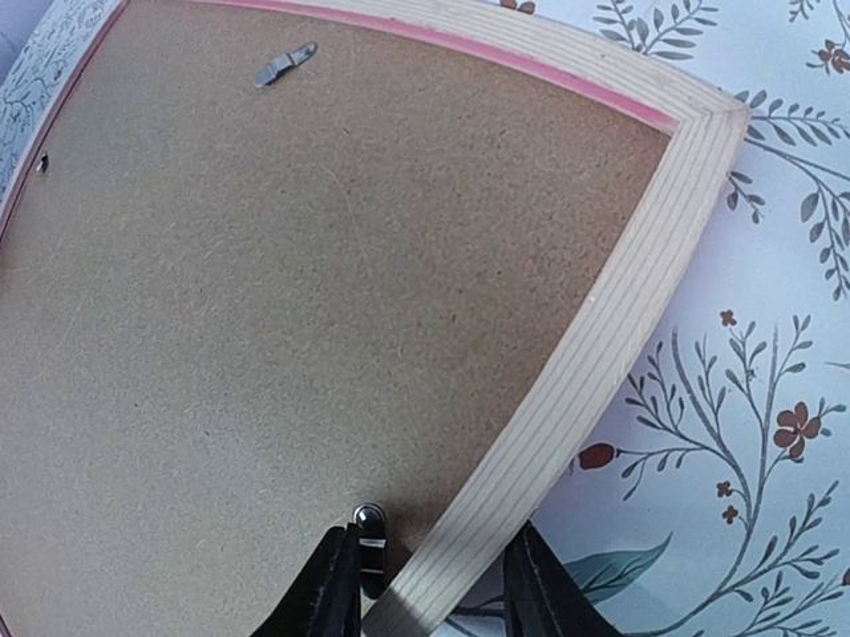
Should the hand be moved left or right to match up with the small metal turn clip?
Answer:
left
What is the forward (approach-axis) distance from the jaw tips to the small metal turn clip? (in inches) Round it.
Answer:
approx. 4 inches
Please tell me if, in the camera image, the end effector must shift up or down to be aimed at the small metal turn clip.
Answer:
up
